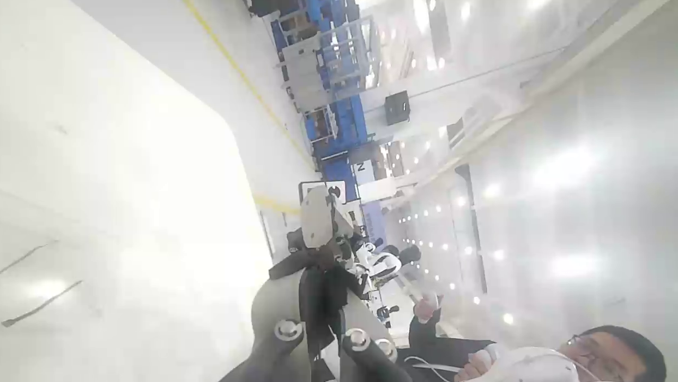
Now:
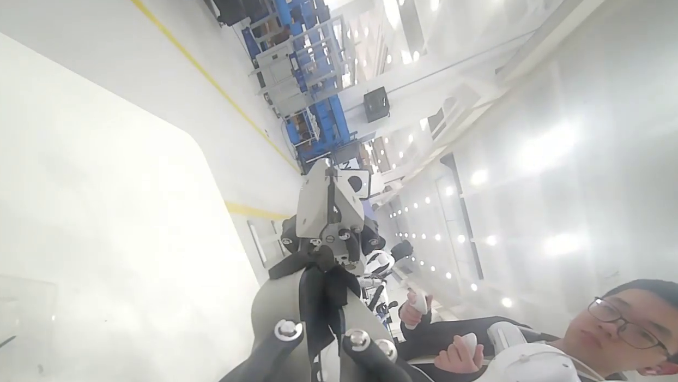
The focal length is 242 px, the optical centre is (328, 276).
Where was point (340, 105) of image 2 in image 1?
[361, 105]
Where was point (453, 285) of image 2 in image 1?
[456, 296]
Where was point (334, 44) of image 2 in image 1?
[361, 44]
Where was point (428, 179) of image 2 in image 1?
[441, 187]
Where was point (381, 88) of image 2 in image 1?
[403, 92]
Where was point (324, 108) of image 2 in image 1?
[344, 107]
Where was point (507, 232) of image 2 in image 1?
[515, 247]
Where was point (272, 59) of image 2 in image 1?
[298, 53]
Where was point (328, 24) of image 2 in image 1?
[357, 23]
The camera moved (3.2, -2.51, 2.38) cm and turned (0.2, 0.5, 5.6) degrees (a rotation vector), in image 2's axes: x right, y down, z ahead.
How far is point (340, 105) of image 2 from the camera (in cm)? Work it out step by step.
Match in image 1: (361, 105)
Lens distortion: small
Corrected for the turn = (361, 105) rotated by (-0.2, -0.5, -5.6) degrees = (342, 104)
Shift in x = 342 - 340 = 2 px, too small to triangulate
Depth by eye ≈ 480.4 cm
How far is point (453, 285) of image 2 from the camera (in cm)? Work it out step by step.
Match in image 1: (456, 296)
Lens distortion: small
Corrected for the turn = (456, 296) rotated by (-0.2, -0.5, -5.6) degrees = (455, 284)
Shift in x = 455 - 453 = 2 px, too small to triangulate
Depth by eye ≈ 653.7 cm
